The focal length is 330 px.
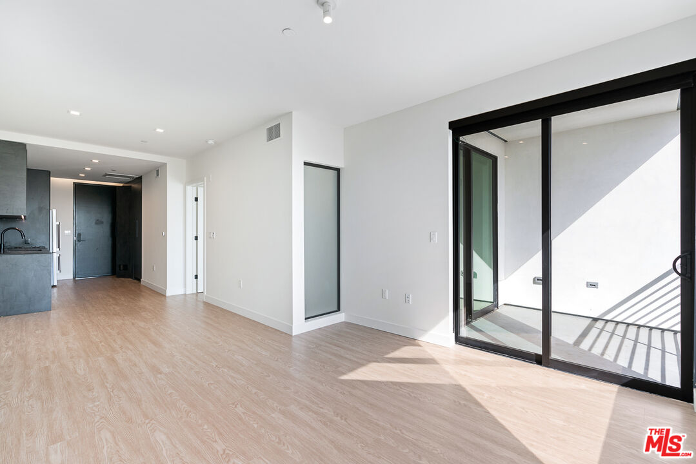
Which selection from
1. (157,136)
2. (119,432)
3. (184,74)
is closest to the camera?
(119,432)

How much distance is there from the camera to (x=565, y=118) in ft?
9.67

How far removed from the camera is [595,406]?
2.33m

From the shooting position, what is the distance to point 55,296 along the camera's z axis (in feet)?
21.0

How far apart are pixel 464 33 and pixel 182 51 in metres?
2.22

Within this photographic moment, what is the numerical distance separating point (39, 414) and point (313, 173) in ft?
11.2

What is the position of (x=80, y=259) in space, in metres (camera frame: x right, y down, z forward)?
(-7.10, 0.73, 8.73)

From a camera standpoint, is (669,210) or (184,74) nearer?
(669,210)

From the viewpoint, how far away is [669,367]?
2484mm

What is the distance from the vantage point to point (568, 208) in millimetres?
2963

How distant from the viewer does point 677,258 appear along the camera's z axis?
7.91ft

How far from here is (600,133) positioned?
2822 millimetres

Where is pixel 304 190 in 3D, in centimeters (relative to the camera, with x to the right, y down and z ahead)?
(-57, -54, 426)

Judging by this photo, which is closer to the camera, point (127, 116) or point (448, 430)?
point (448, 430)

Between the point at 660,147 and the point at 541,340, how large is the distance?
1.85m

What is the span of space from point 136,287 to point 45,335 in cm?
354

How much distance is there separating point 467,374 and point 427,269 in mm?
1211

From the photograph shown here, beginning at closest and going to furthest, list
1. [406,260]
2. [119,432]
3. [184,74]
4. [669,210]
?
[119,432] → [669,210] → [184,74] → [406,260]

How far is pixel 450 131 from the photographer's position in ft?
11.7

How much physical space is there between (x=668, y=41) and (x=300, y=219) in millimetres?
3635

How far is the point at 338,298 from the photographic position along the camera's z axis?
15.4ft

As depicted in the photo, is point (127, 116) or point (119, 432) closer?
point (119, 432)

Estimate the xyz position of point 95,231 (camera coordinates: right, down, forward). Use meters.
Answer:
(-6.89, -0.01, 8.95)
